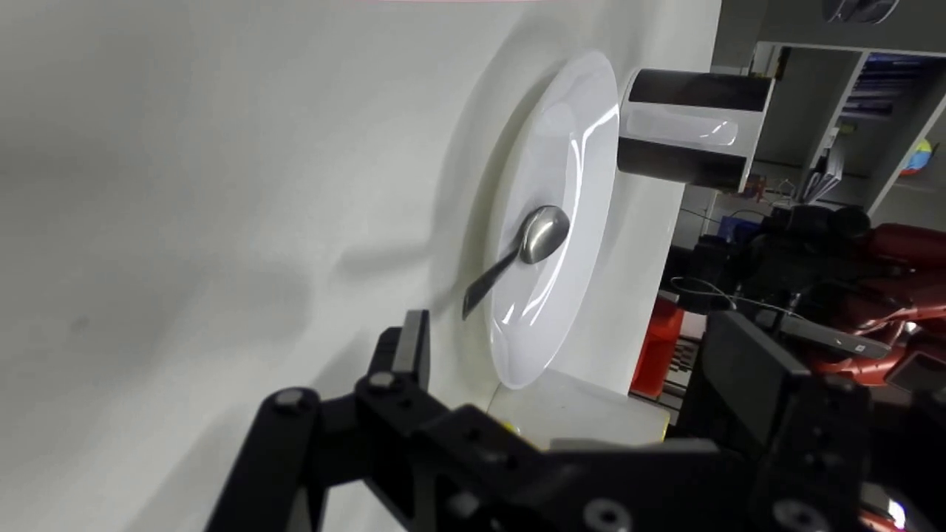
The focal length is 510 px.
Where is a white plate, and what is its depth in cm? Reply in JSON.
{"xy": [563, 159], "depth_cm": 29.4}
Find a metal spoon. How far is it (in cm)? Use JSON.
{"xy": [543, 230], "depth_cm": 27.2}
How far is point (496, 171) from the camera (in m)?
0.230
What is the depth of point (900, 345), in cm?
189.7
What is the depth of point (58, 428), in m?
0.093
